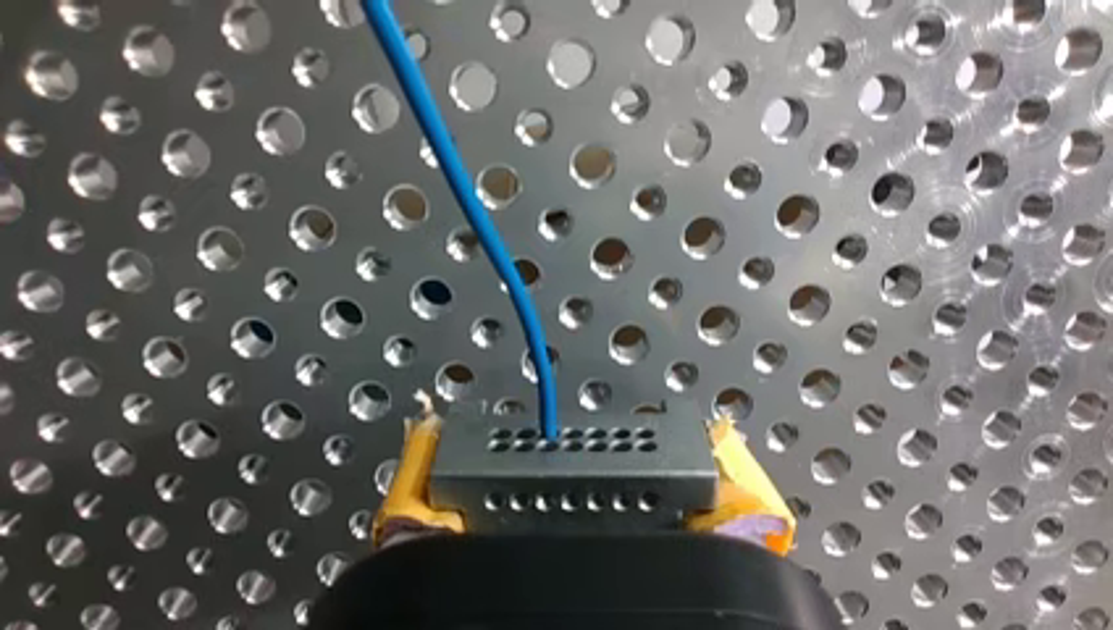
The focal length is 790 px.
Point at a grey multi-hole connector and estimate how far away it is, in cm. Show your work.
Location: (615, 479)
Opposite edges: (433, 472), (714, 465)
Size in the image = √((714 − 433)² + (472 − 465)²) = 281 px
True size ≈ 4.0 cm
Depth = focal length × true size / size in the image = 790 × 4.0 / 281 = 11.2 cm
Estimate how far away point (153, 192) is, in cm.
16.3
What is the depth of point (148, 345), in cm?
17.3
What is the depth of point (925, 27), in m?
0.159
